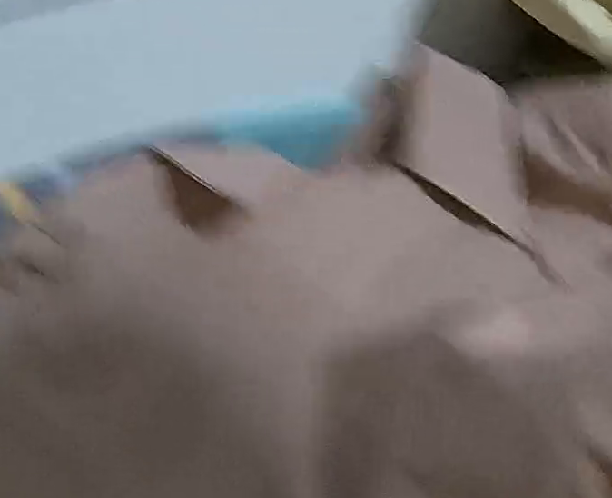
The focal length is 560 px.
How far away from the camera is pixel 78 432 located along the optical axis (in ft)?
0.506

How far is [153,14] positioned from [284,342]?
0.630ft

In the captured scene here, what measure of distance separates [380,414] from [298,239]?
0.278 ft

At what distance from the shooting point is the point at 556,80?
30.4 cm

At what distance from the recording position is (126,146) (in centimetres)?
29.5

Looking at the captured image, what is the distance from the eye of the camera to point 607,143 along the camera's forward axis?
28.3 centimetres

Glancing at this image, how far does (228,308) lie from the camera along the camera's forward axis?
7.43 inches

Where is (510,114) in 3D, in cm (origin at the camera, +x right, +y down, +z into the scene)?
(11.3, -8.2, 30.2)

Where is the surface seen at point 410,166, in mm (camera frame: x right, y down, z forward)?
(53, -44, 288)

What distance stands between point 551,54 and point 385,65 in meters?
0.112

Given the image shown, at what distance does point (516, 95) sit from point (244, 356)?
0.764 feet

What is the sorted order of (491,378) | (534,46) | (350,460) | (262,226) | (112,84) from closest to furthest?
(350,460) → (491,378) → (262,226) → (112,84) → (534,46)

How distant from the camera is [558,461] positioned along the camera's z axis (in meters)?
0.162

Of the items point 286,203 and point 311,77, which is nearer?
point 286,203

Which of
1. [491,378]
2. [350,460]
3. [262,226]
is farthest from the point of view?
[262,226]

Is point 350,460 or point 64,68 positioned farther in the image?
point 64,68

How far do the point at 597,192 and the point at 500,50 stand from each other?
0.134 m

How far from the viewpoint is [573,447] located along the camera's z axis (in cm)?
16.6

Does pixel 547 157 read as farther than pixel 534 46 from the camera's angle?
No

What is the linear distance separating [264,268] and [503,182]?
0.153 meters

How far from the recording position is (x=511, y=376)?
0.608 ft

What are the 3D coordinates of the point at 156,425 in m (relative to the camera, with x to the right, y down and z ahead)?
(-0.045, 0.050, 0.155)

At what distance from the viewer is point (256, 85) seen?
318 mm
